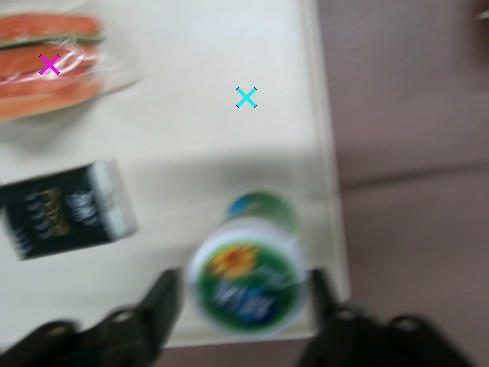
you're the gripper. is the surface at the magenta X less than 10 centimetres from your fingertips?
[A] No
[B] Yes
[A]
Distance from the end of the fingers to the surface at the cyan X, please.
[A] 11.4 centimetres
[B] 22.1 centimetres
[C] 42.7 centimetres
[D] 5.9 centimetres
[A]
